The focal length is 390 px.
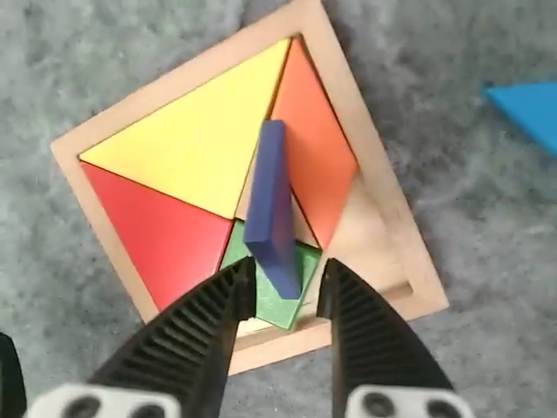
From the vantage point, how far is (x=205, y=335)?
93mm

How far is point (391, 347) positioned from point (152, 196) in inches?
4.31

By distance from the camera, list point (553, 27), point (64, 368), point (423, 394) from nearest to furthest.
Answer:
point (423, 394) → point (553, 27) → point (64, 368)

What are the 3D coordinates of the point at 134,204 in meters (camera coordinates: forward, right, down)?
(0.163, -0.057, 0.000)

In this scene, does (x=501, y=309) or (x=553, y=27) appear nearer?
(x=553, y=27)

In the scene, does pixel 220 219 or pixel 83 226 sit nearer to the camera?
pixel 220 219

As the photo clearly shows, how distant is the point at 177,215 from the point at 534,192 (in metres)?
0.131

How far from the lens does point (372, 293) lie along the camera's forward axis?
0.108 m

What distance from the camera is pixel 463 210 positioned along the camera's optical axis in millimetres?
143

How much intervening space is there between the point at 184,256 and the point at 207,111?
60mm

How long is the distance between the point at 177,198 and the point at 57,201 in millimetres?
67

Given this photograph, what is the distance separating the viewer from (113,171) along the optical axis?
16.3 centimetres

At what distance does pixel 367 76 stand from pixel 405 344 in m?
0.092

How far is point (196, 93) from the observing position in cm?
14.6

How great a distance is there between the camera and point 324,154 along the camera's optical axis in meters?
0.141

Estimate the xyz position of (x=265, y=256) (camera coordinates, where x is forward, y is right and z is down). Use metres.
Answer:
(0.118, -0.003, 0.016)

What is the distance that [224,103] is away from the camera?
0.474ft

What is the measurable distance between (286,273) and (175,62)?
93 millimetres

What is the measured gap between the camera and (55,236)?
190 millimetres

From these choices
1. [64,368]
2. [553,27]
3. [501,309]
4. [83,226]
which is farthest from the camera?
[64,368]

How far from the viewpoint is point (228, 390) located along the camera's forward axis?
0.604 feet

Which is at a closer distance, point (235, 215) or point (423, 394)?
point (423, 394)

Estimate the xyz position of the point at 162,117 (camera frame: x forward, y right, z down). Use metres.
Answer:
(0.151, -0.043, -0.033)
